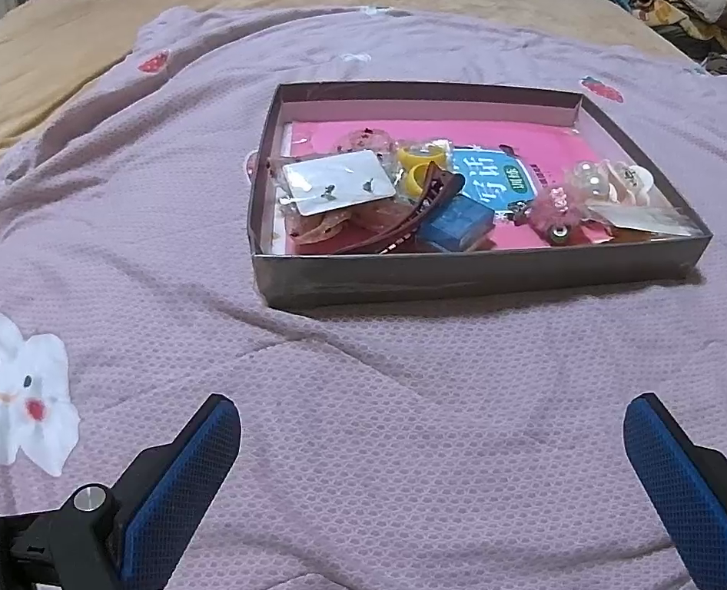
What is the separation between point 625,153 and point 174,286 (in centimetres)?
37.1

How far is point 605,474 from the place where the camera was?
19.7 cm

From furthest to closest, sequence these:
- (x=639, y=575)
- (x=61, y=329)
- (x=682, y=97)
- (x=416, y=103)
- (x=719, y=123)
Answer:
(x=682, y=97) > (x=719, y=123) > (x=416, y=103) > (x=61, y=329) > (x=639, y=575)

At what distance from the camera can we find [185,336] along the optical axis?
24.7 centimetres

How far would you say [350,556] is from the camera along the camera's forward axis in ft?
0.573

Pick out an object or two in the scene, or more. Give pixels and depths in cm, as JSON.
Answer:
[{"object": "quilt", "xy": [430, 397], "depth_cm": 22.9}]

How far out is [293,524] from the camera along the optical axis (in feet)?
0.600

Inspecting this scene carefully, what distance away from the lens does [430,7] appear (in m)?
0.738

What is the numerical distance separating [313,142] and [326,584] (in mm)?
327

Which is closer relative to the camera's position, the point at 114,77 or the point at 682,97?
the point at 114,77

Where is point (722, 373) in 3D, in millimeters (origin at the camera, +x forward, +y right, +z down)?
(229, 219, 53)

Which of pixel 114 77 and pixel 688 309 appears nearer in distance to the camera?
pixel 688 309

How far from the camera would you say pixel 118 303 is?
0.846 ft

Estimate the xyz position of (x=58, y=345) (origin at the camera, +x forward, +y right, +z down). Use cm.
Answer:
(24.4, -18.7, 3.2)

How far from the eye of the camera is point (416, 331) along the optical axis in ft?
0.839

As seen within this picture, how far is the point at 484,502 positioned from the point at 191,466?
14.7cm

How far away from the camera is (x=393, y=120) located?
0.414 m

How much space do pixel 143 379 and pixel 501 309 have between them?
8.04 inches
